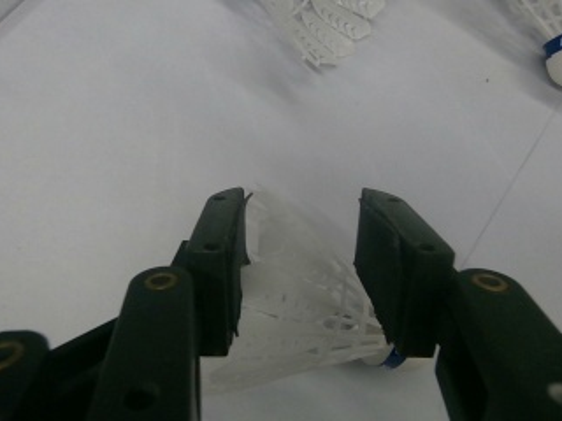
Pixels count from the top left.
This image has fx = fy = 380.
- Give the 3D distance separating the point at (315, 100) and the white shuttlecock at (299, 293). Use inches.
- Approximately 3.4 inches.
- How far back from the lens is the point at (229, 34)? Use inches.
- Approximately 7.2 inches.
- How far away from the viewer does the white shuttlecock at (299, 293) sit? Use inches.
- Approximately 5.6 inches.
